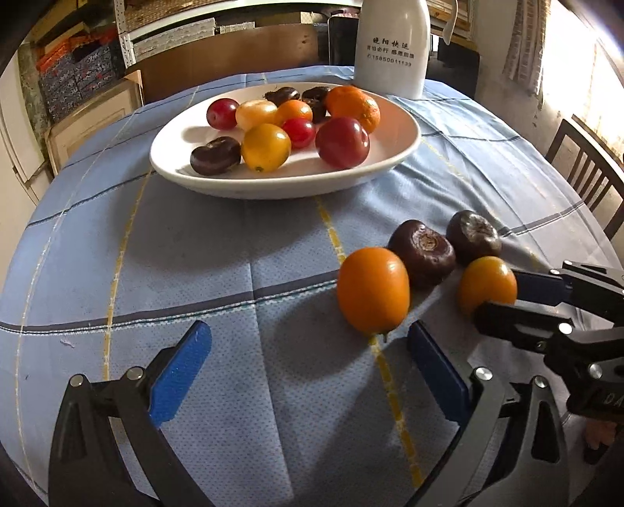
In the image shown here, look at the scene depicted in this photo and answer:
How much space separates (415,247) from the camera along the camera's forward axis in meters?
0.12

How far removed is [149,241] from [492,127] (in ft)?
1.73

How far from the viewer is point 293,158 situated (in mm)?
188

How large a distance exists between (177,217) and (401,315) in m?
0.17

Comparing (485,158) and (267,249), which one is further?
(485,158)

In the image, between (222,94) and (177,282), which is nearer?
(177,282)

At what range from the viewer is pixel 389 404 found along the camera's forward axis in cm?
9.2

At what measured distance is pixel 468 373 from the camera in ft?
0.21

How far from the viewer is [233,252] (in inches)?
5.64

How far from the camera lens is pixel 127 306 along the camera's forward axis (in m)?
0.12

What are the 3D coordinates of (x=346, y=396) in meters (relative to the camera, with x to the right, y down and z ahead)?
(0.017, 0.063, 0.096)

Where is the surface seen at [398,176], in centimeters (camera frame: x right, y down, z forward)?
(7.7, -6.9, 18.7)

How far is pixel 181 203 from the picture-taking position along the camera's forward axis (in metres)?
0.17

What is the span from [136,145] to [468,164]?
44.2 centimetres

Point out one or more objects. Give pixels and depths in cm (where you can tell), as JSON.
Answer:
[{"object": "wooden chair", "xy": [584, 176]}, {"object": "larger-looking orange fruit", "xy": [372, 290], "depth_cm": 9.4}, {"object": "white oval plate", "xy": [401, 144]}]

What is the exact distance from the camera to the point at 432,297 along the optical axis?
0.12 meters

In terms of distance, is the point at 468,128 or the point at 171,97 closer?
the point at 468,128

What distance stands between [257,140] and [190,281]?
0.10m
